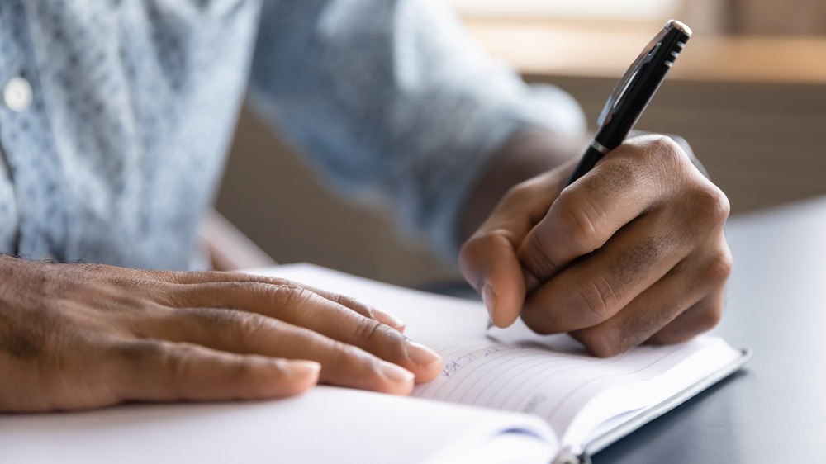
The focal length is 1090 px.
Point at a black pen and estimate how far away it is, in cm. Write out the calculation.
Position in the image: (633, 94)
Edge pixels: (567, 185), (681, 23)
Size in pixels = sqrt((681 - 567)^2 + (185 - 23)^2) = 198 px
Physical size ≈ 6.2 cm
Depth = focal length * physical size / size in pixels = 1090 * 6.2 / 198 = 34.1 cm
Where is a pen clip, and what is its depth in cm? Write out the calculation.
Position in the image: (630, 76)
Edge pixels: (597, 124), (673, 21)
Size in pixels = sqrt((673 - 597)^2 + (124 - 21)^2) = 128 px
Physical size ≈ 4.0 cm
Depth = focal length * physical size / size in pixels = 1090 * 4.0 / 128 = 34.1 cm
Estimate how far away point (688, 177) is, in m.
0.339
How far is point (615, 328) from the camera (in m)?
0.332
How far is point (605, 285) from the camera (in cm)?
32.6
